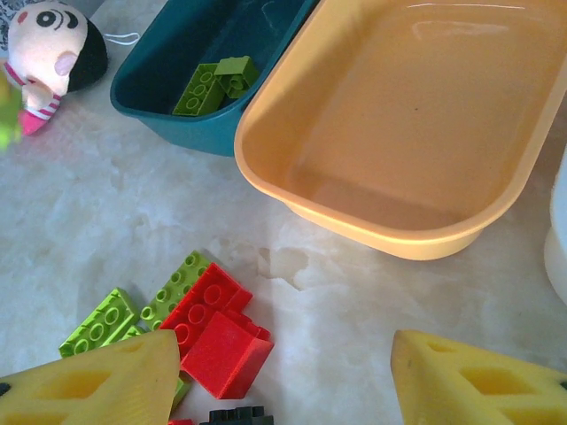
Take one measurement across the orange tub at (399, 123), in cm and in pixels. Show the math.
Actual size ≈ 16.4 cm
Edge pixels: (237, 129), (548, 129)
Size in pixels = 548 − 237 = 311 px
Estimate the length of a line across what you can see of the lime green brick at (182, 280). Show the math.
Actual size ≈ 6.2 cm
Edge pixels: (146, 323), (203, 256)
Size in pixels = √((203 − 146)² + (323 − 256)²) = 88 px
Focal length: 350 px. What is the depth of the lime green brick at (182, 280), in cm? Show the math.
Depth = focal length × actual size / size in pixels = 350 × 6.2 / 88 = 24.7 cm
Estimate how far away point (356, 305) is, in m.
0.22
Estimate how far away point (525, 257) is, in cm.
19.4
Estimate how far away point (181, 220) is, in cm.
29.8
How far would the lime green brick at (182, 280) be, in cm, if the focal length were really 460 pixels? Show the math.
Depth = focal length × actual size / size in pixels = 460 × 6.2 / 88 = 32.4 cm
